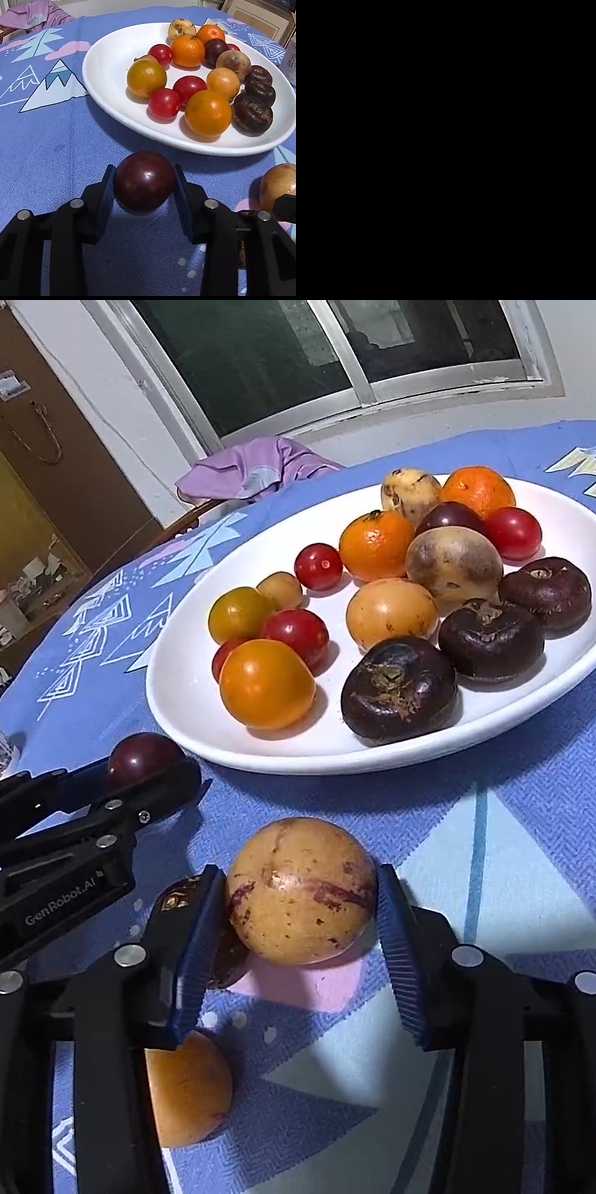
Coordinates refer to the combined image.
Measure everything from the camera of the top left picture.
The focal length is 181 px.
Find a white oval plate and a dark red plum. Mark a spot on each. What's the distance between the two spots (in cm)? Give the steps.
White oval plate: at (111, 70), depth ~ 19.7 cm
Dark red plum: at (144, 184), depth ~ 9.4 cm
Difference across the image ~ 10.2 cm
Depth difference = 19.7 - 9.4 = 10.3 cm
Distance = sqrt(difference across the image**2 + depth difference**2) = sqrt(10.2**2 + 10.3**2) = 14.5 cm
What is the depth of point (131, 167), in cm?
9.9
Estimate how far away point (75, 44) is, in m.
0.273
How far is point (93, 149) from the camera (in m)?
0.147
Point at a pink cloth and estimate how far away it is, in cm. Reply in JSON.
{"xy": [34, 14], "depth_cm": 65.6}
